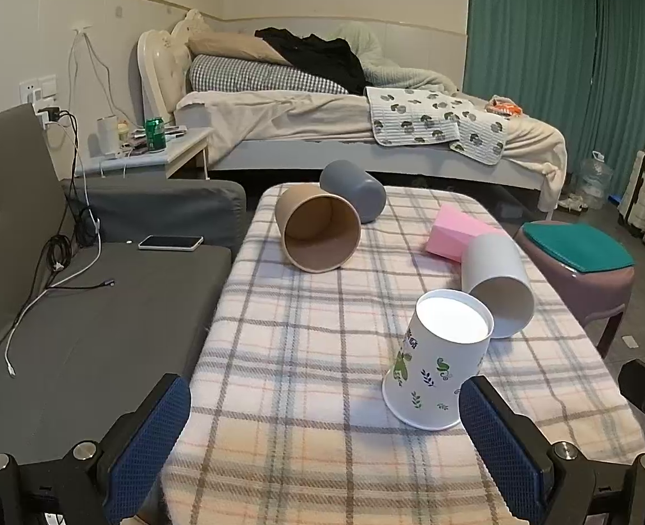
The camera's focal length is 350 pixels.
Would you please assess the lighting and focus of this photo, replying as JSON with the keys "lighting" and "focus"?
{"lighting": "adequate indoor light", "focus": "mostly clear"}
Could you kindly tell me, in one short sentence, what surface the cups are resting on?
They are on a surface covered with a plaid cloth.
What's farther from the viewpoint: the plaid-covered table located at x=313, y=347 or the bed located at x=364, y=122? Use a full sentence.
As for the plaid-covered table located at x=313, y=347 and the bed located at x=364, y=122, the farther away is the bed.
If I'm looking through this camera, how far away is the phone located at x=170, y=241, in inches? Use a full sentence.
The phone located at x=170, y=241 has a depth from the camera of 32.0 in.
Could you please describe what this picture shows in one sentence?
Two black gripper fingers with blue pads reach over a cloth-covered surface holding several cups and a pink object, with a grey sofa to the left and a bed in the background.
